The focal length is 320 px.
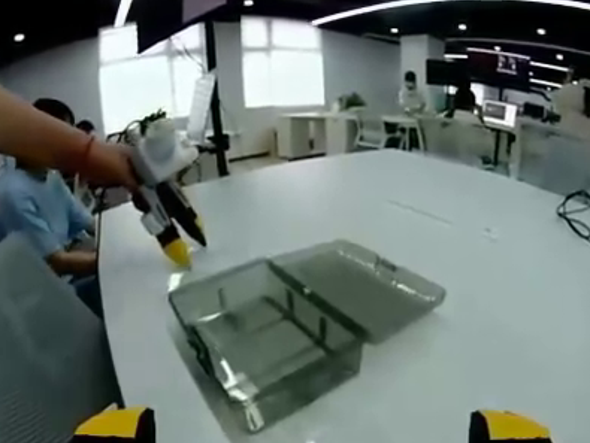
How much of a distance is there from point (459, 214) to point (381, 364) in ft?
1.470

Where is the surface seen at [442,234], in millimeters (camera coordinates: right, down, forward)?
(247, 16, 491)

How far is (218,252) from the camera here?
0.475m

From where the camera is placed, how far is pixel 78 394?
0.199 meters

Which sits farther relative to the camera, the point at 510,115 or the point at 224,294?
the point at 510,115

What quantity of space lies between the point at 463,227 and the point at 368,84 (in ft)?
20.769

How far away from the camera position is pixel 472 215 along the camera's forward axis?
1.901ft

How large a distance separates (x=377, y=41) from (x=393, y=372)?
7.089m

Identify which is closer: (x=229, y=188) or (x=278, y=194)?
(x=278, y=194)

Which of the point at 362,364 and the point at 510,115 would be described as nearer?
the point at 362,364

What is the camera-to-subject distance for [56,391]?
0.573 feet

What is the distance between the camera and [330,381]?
0.220 meters

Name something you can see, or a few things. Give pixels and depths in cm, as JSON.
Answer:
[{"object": "box", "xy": [262, 333], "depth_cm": 29.6}]

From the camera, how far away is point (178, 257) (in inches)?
16.27

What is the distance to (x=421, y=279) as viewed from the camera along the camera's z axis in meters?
0.315

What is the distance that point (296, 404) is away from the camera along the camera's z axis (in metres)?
0.204

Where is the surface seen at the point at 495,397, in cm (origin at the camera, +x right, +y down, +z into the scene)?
(16.7, 14.0, 19.3)

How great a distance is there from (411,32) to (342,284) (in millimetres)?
6363
